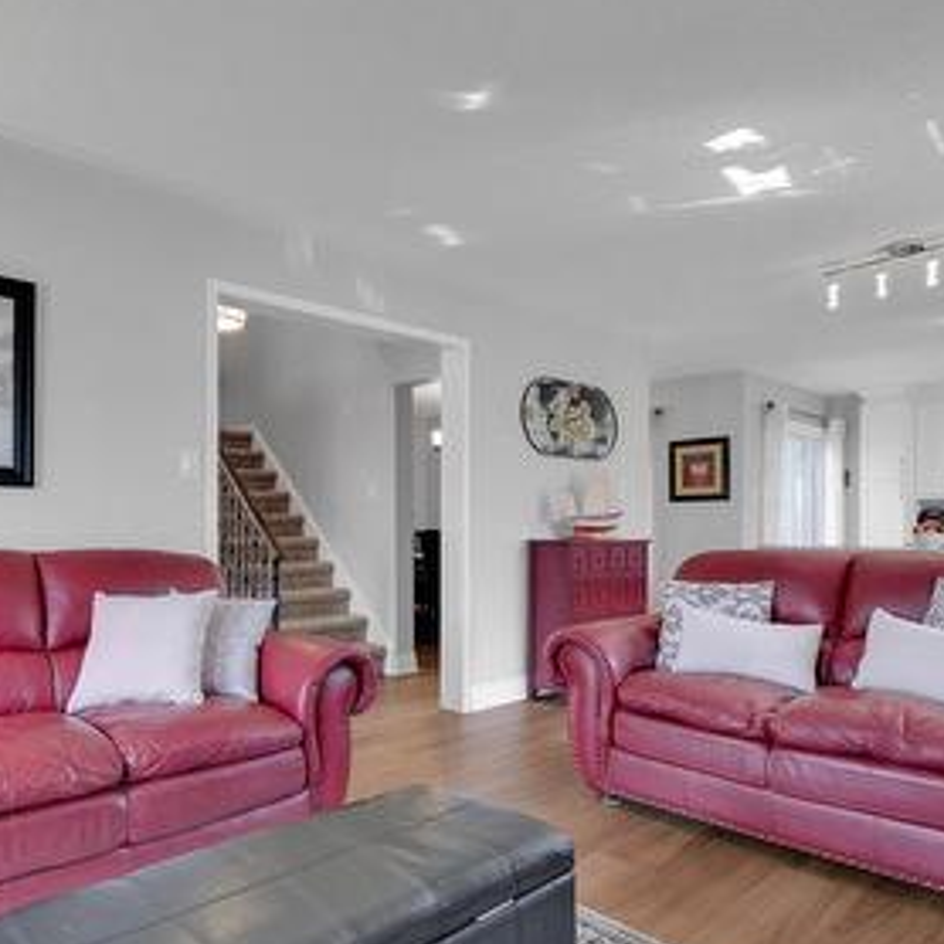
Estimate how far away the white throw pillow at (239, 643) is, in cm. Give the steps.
Edges: (246, 597), (226, 698)
Physical span ≈ 35.0 cm
Span in pixels = √((246 − 226)² + (698 − 597)²) = 103 px
Focal length ≈ 800 px
Depth = focal length × physical span ÷ span in pixels = 800 × 35.0 ÷ 103 = 271.8 cm
